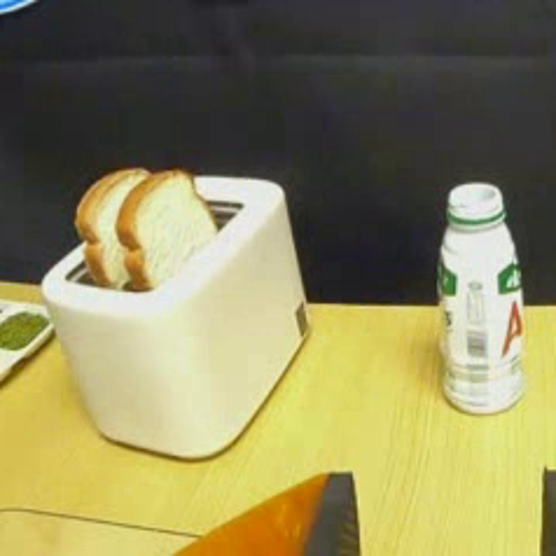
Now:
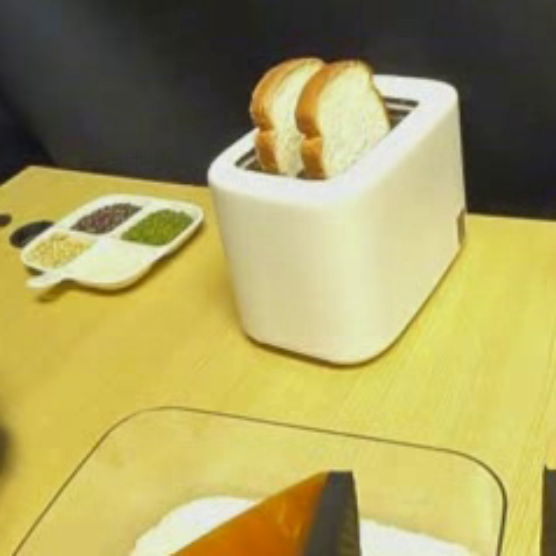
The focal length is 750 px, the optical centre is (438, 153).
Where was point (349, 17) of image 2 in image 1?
[183, 114]
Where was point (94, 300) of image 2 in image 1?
out of view
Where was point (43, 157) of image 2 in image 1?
out of view
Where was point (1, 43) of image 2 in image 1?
out of view
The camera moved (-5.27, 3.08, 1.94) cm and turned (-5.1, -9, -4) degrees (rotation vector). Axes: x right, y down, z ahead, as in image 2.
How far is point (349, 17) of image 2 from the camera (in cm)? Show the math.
In image 1: (183, 114)
Lens distortion: too large to triangulate
Depth by eye ≈ 81.9 cm
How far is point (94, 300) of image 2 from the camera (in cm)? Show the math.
In image 1: out of view, so can't triangulate
Depth by eye ≈ 62.0 cm
